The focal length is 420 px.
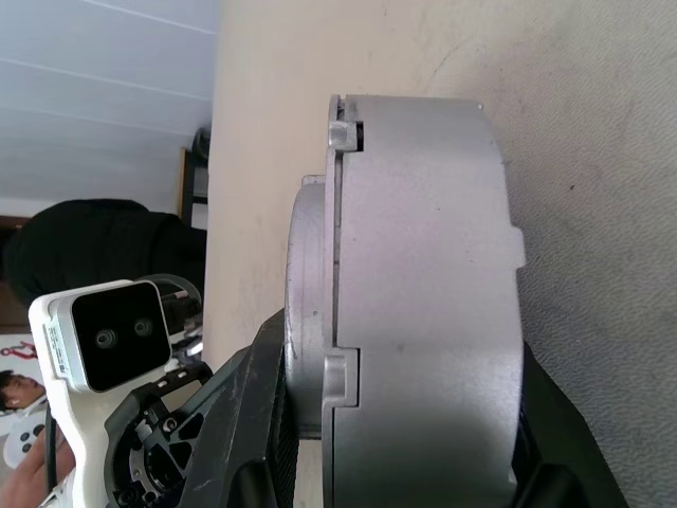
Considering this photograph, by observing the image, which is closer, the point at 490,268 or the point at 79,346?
the point at 490,268

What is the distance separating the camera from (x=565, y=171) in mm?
95

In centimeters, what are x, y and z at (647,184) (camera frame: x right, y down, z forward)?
(6.1, -1.3, 8.0)

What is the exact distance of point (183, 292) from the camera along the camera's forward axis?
0.696 feet

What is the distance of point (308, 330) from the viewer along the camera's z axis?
0.233 ft

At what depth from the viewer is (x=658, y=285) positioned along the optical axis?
77 millimetres

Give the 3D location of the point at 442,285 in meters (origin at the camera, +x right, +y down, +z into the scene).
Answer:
(0.016, 0.005, 0.060)

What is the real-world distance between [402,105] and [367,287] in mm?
37

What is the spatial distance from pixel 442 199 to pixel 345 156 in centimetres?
1.7

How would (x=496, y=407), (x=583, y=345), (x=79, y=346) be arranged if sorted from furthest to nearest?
(x=79, y=346)
(x=583, y=345)
(x=496, y=407)

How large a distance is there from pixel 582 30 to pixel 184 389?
0.539 ft

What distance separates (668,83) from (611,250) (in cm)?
3.3

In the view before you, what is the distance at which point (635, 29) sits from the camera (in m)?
0.09

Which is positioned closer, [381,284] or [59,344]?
[381,284]

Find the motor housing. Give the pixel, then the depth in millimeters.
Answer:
(434, 316), 59 millimeters

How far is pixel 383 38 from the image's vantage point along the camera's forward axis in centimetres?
17.9

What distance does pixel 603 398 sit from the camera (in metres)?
0.08

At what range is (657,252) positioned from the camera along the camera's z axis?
0.08 m
